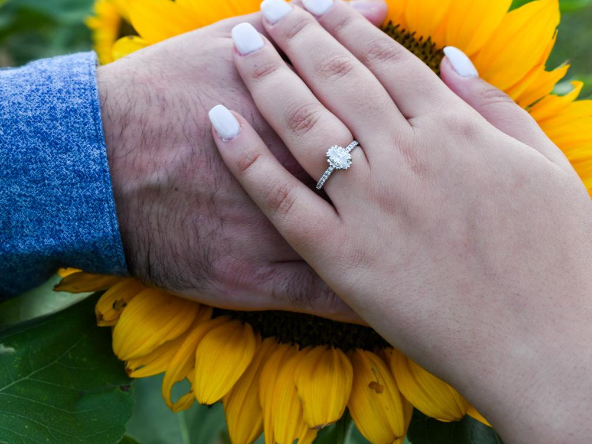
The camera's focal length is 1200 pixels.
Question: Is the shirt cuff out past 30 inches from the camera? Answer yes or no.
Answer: No

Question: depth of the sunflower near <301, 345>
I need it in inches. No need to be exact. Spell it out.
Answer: Eighteen inches

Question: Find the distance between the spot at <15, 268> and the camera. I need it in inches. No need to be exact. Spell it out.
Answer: Seventeen inches

